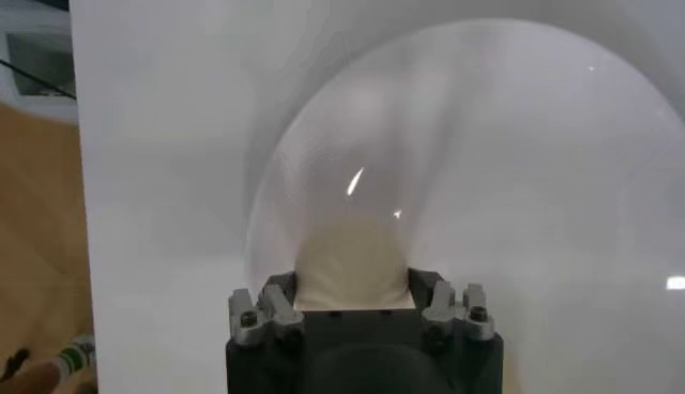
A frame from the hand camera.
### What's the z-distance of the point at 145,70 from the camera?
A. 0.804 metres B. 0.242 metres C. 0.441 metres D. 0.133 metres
B. 0.242 metres

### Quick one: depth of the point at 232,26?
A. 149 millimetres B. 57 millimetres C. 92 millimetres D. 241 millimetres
D. 241 millimetres

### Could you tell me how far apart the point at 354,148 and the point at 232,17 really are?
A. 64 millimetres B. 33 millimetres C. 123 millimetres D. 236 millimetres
C. 123 millimetres

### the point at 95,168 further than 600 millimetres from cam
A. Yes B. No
B. No

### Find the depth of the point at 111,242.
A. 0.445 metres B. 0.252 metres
B. 0.252 metres

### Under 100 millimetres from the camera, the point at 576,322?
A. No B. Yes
A. No

